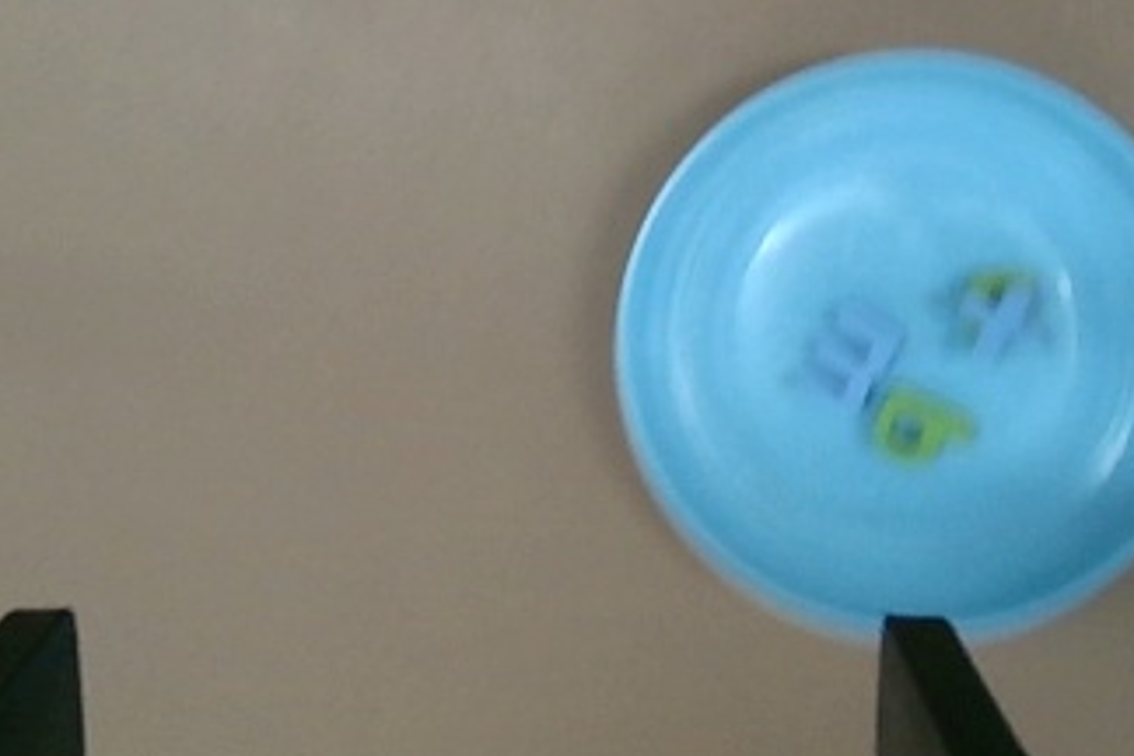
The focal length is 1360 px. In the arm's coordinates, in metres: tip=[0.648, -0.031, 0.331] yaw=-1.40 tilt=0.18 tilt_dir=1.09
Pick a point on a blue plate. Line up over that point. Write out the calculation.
Blue plate: at (922, 337)
Going straight down, the gripper lands at: (671, 373)
Gap right in the image: about 0.088 m
Gap up in the image: about 0.011 m
Image right, in the arm's axes = (cos(yaw), sin(yaw)) = (cos(-1.40), sin(-1.40)) = (0.170, -0.985)
Image up, in the arm's axes = (-sin(yaw), cos(yaw)) = (0.985, 0.170)
Move = gap right * image right + gap up * image up = 0.088 * (0.170, -0.985) + 0.011 * (0.985, 0.170) = (0.026, -0.085) m
Target = tip + move = (0.648, -0.031) + (0.026, -0.085) = (0.674, -0.116) m
Distance to move = sqrt(0.026^2 + (-0.085)^2) = 0.089 m
Lined up before moving (within 0.02 m)? 0.089 >= 0.02, so no
